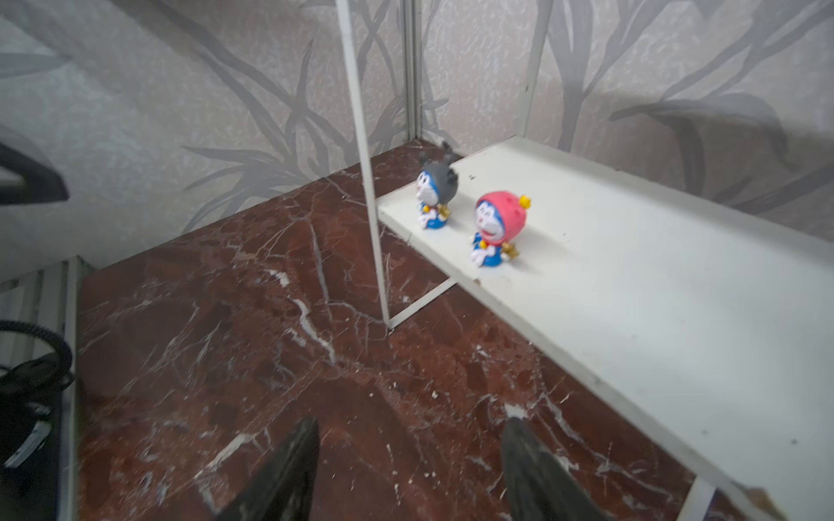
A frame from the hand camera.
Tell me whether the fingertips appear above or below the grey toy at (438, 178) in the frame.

below

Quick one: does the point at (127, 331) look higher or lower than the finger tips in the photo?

higher

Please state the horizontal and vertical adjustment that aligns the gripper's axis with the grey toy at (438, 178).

right by 0.024 metres / up by 0.047 metres

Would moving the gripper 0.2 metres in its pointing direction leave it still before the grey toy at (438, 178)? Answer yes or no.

no

